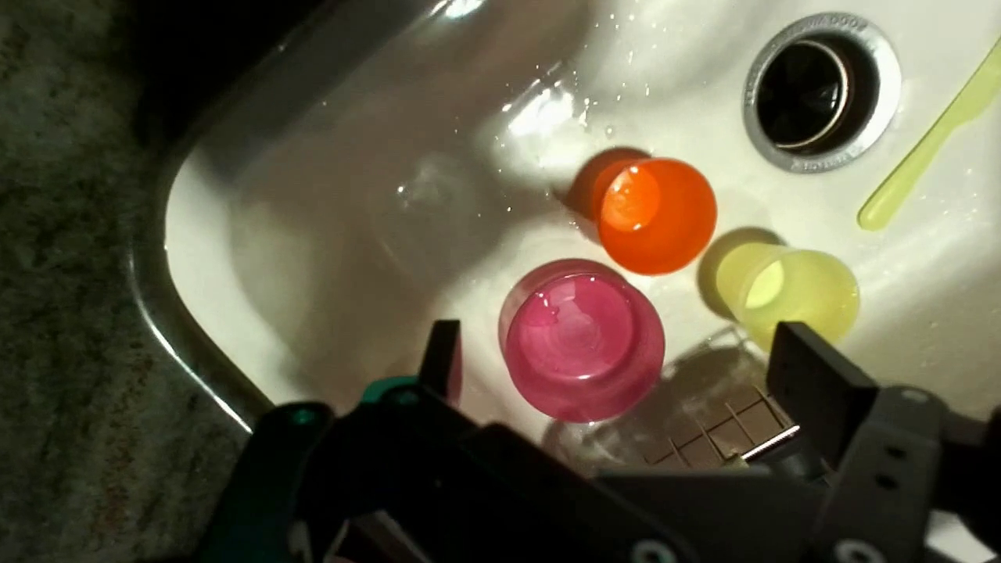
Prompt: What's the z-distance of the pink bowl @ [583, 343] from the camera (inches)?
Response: 18.4 inches

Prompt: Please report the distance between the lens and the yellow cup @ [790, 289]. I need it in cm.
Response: 43.4 centimetres

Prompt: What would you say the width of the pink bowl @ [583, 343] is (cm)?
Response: 13.0 centimetres

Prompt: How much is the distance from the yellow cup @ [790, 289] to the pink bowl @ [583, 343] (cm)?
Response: 16.2 centimetres

